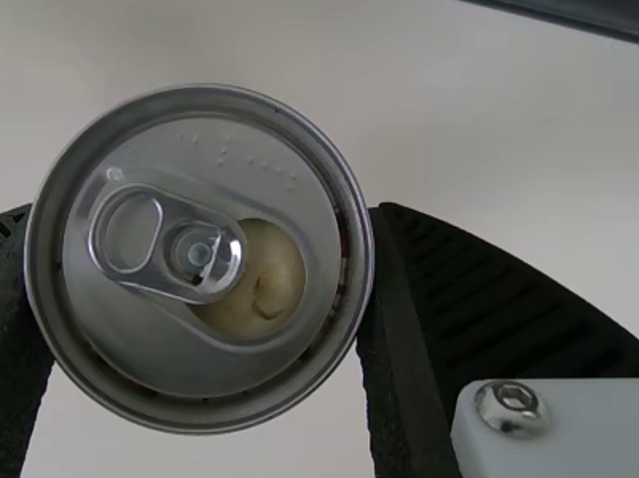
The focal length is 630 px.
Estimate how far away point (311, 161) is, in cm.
10.1
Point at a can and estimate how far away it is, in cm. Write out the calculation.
Position in the image: (281, 182)
Edge pixels: (123, 105), (278, 415)
Size in pixels = √((278 - 123)² + (415 - 105)²) = 347 px
True size ≈ 5.4 cm
Distance from the camera = focal length × true size / size in pixels = 630 × 5.4 / 347 = 9.8 cm
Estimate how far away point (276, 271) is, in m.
0.099
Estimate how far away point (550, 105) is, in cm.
37.3
